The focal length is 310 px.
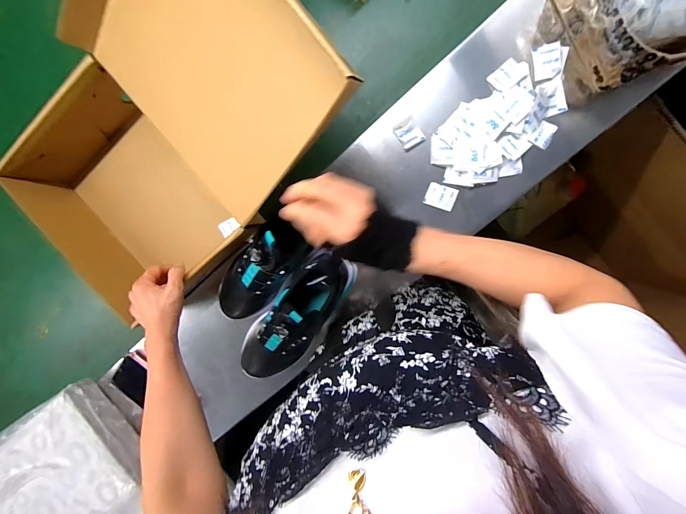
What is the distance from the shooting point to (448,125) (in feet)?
1.51

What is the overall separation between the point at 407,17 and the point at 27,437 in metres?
0.98

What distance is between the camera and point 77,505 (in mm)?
573

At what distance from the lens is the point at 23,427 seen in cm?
56.2

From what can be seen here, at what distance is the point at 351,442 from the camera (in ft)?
0.70

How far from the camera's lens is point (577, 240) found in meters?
1.18

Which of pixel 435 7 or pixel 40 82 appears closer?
pixel 435 7

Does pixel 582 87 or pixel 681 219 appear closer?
pixel 582 87

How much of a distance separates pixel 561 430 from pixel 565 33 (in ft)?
1.75

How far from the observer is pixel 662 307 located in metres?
0.88

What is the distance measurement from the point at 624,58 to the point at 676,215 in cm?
55.8

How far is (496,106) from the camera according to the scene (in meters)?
0.45

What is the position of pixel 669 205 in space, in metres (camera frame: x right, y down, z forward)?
(0.741, -0.117, 0.701)

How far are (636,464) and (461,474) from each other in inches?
3.22

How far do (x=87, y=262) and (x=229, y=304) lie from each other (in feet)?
1.19

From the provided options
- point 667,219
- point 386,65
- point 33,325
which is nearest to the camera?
point 386,65

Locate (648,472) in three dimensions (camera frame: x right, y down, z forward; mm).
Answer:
(142, 101, 144)

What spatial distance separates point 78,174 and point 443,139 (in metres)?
0.66

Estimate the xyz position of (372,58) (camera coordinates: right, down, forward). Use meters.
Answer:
(0.048, -0.325, 0.505)

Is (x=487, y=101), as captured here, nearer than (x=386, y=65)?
Yes

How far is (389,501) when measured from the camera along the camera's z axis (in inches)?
6.62

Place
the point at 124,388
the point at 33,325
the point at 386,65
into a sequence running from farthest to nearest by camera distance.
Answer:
the point at 33,325 > the point at 124,388 > the point at 386,65

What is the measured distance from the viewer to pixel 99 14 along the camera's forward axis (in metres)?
0.39
